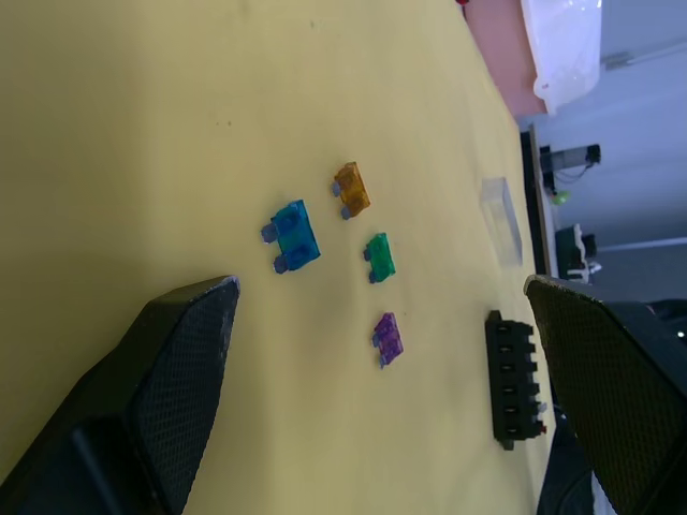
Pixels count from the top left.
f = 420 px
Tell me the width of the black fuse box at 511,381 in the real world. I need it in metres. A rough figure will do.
About 0.03 metres
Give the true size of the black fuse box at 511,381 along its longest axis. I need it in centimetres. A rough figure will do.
About 9 centimetres
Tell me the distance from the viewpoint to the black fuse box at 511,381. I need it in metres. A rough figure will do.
About 0.31 metres
